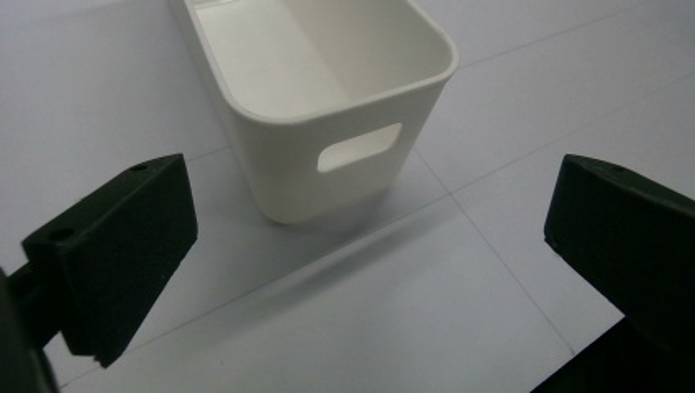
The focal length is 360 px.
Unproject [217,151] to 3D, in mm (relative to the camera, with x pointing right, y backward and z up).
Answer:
(-82, -224, 29)

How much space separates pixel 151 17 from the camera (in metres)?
0.283

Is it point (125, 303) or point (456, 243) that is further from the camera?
point (456, 243)

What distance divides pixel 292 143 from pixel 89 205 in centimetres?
7.4

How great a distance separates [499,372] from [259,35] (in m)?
0.279

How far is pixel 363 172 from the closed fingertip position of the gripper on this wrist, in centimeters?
7.2

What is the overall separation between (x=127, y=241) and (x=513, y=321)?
0.615ft

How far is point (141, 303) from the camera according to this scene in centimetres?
7.0

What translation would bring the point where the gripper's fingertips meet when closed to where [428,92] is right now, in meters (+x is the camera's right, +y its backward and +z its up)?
(0.028, -0.034, 0.037)

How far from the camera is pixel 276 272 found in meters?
0.189

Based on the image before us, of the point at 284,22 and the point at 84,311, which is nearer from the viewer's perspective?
the point at 84,311

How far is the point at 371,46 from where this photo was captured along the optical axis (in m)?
0.205

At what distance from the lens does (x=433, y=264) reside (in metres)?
0.200

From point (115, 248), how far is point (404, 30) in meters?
0.157

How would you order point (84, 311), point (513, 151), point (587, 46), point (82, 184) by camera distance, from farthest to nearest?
point (587, 46), point (513, 151), point (82, 184), point (84, 311)

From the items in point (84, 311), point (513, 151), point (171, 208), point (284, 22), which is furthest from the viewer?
point (284, 22)

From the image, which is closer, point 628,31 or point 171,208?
point 171,208

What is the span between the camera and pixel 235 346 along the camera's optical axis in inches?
6.63

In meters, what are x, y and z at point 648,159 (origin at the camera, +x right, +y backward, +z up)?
(0.220, -0.258, 0.027)

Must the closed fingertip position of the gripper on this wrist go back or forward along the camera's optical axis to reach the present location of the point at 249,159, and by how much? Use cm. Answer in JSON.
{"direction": "forward", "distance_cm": 4.0}

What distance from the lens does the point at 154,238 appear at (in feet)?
0.243

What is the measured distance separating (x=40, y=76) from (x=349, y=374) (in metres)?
0.277

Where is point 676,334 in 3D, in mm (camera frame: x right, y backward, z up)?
(58, -62, -24)

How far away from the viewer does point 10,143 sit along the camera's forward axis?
211mm

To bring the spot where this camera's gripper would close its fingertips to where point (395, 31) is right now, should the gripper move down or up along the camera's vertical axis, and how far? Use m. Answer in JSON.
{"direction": "up", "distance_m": 0.078}

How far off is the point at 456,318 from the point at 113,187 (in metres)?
0.169

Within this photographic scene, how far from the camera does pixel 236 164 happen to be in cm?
22.0
